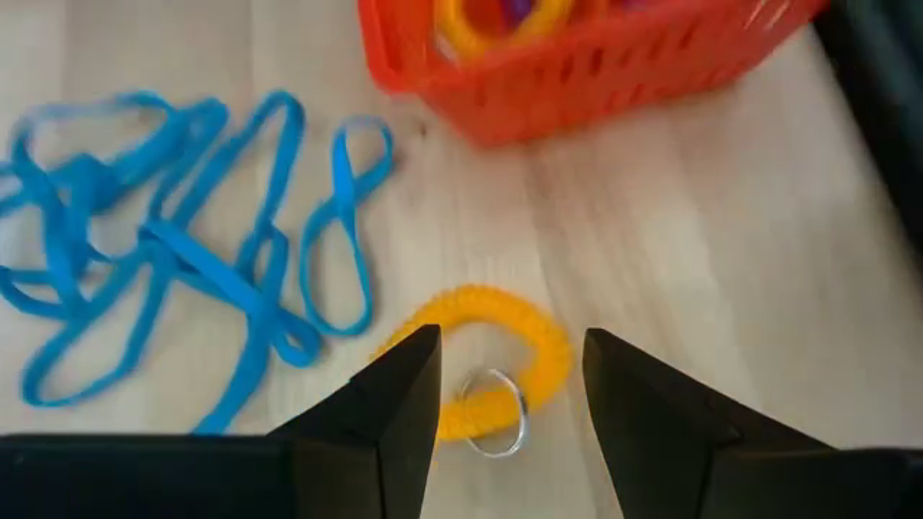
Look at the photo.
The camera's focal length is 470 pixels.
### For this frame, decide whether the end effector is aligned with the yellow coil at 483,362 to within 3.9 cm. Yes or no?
yes

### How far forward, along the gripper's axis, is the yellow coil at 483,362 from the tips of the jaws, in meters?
About 0.033 m.

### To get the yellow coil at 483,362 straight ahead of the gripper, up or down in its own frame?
Down.

